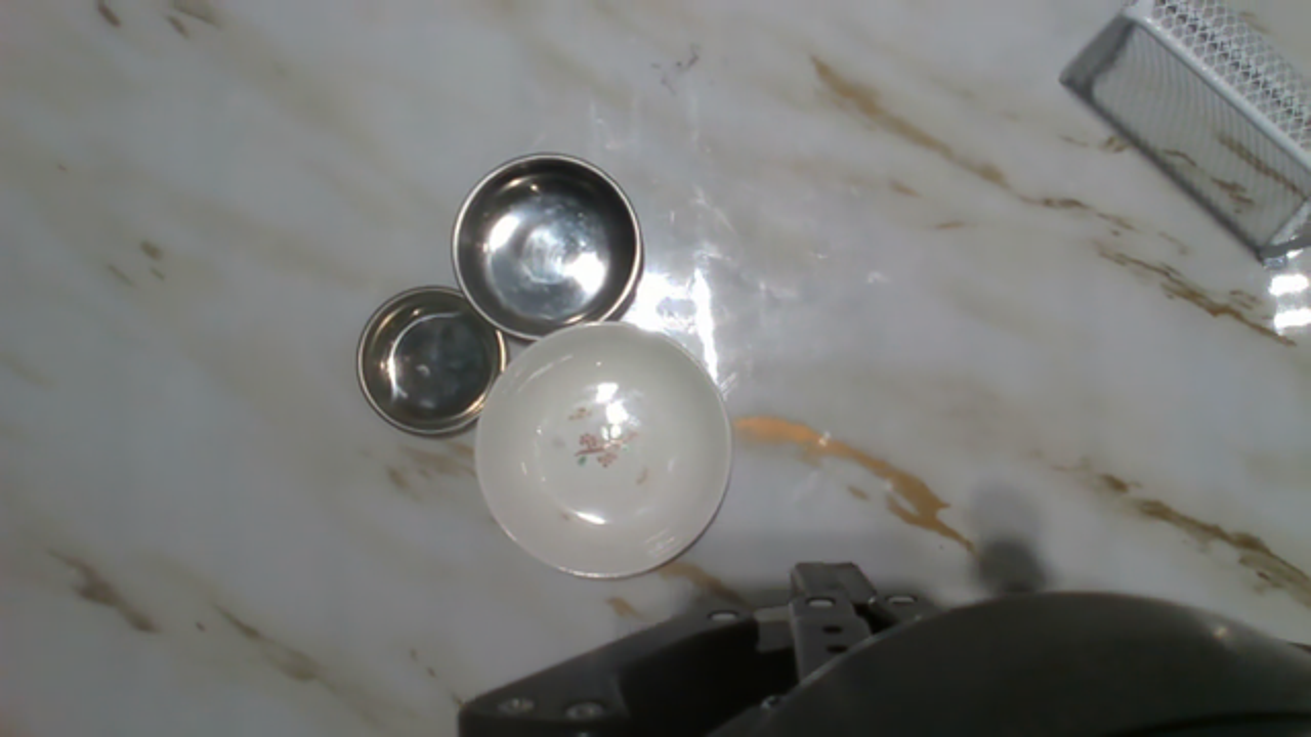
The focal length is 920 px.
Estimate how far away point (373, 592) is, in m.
0.384
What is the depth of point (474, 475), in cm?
38.7
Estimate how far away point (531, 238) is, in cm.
39.1
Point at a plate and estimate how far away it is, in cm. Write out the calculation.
Position in the image: (603, 426)
Edges: (478, 450), (730, 450)
Apparent size = 730 - 478 = 252 px
True size ~ 10.4 cm
Distance = focal length * true size / apparent size = 920 * 10.4 / 252 = 38.0 cm
